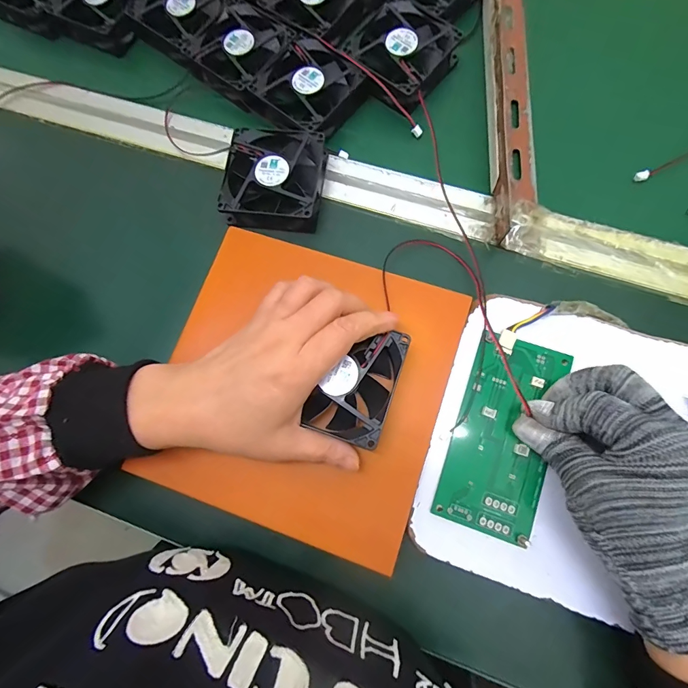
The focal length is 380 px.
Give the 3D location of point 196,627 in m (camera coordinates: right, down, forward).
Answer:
(-0.071, 0.138, 0.187)

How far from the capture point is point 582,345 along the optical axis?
275mm

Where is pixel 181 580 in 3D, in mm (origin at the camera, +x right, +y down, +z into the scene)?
(-89, 130, 210)

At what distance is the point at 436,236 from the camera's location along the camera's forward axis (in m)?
0.320

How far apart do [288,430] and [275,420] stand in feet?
0.041

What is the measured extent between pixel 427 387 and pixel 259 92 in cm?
29.8

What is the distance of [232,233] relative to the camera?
12.32 inches

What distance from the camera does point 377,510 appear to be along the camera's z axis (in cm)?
25.7

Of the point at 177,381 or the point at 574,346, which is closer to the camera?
the point at 177,381

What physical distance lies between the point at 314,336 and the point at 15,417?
0.574 feet

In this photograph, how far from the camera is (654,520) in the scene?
18.7cm

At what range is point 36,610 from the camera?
7.85 inches

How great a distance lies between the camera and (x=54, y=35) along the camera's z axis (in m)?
0.403

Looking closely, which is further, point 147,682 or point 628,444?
point 628,444

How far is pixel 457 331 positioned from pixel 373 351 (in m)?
0.070

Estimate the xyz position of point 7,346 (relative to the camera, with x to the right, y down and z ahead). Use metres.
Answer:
(-0.341, 0.003, 0.393)

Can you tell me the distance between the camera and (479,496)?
25.8 centimetres

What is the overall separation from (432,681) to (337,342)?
192 mm

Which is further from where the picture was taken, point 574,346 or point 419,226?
point 419,226

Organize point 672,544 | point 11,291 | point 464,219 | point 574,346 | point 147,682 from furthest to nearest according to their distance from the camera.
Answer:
1. point 11,291
2. point 464,219
3. point 574,346
4. point 672,544
5. point 147,682

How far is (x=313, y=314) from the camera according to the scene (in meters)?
0.238

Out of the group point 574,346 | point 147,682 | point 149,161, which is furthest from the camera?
point 149,161

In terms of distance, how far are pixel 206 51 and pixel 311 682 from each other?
48.4cm
